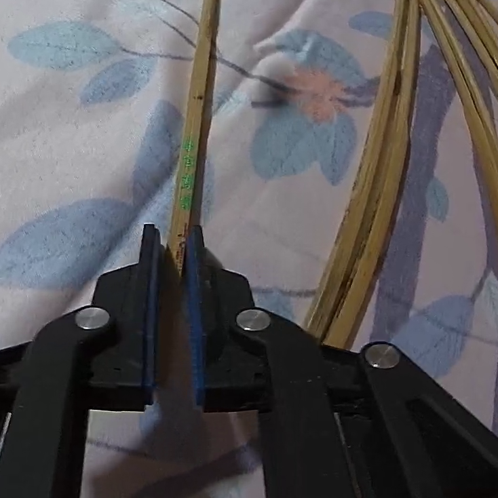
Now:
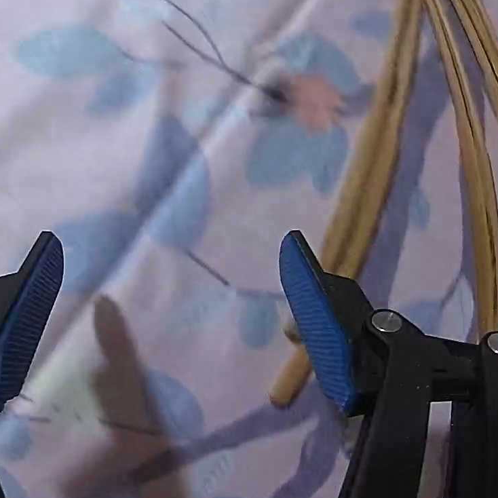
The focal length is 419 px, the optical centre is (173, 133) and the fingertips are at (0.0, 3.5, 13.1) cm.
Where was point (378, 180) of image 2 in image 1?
[390, 170]
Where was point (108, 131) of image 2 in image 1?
[103, 120]
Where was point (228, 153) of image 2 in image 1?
[231, 142]
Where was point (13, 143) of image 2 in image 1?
[3, 132]
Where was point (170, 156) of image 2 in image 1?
[169, 144]
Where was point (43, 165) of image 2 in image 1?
[33, 153]
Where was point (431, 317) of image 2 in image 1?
[463, 311]
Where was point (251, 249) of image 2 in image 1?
[259, 241]
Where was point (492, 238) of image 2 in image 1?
out of view
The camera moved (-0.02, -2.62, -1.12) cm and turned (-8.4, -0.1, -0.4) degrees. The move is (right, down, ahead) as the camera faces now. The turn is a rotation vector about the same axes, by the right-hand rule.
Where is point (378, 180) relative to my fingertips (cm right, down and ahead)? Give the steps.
Match in image 1: (390, 170)
Lens distortion: large, but it has little effect on this depth
Without the rotation = (390, 170) rotated by (8.4, 0.1, 0.4) degrees = (390, 110)
Disparity in y = 110 - 180 = -70 px
Pixels from centre = 110 - 133 = -23 px
Depth = (focal length * move down - pixels from centre * move ahead) / disparity = (419 * (-2.62) - (-23) * (-1.12)) / (-70) = (-1097.78 - 25.76) / (-70) = -1123.54 / (-70) = 16.1 cm
Right of the camera ≈ 8.7 cm
Down from the camera ≈ 2.0 cm
From the fingertips = (right, down, depth) - fingertips = (8.7, 2.0, 16.1) - (0.0, 3.5, 13.1) = (8.7, -1.5, 3.0) cm
Would the fingertips close on that exact spot? no
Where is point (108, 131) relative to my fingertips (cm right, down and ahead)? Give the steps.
Match in image 1: (103, 120)
Lens distortion: small
Without the rotation = (103, 120) rotated by (8.4, 0.1, 0.4) degrees = (103, 57)
Disparity in y = 57 - 131 = -74 px
Pixels from centre = 57 - 133 = -76 px
Depth = (focal length * move down - pixels from centre * move ahead) / disparity = (419 * (-2.62) - (-76) * (-1.12)) / (-74) = (-1097.78 - 85.12) / (-74) = -1182.9 / (-74) = 16.0 cm
Right of the camera = (x - centre x) * depth / focal length = (108 - 173) * 16.0 / 419 = -2.5 cm
Down from the camera = (y - centre y) * depth / focal length = (131 - 133) * 16.0 / 419 = -0.1 cm
From the fingertips = (right, down, depth) - fingertips = (-2.5, -0.1, 16.0) - (0.0, 3.5, 13.1) = (-2.5, -3.6, 2.9) cm
Would the fingertips close on that exact spot? no
